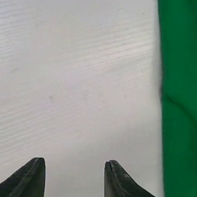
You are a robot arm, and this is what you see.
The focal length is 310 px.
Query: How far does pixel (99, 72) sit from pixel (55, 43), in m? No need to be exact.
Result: 0.05 m
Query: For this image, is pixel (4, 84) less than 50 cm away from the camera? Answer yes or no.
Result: yes
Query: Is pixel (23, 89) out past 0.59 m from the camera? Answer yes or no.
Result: no
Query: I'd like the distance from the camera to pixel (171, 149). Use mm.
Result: 326 mm
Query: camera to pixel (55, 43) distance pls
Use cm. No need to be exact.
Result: 29 cm
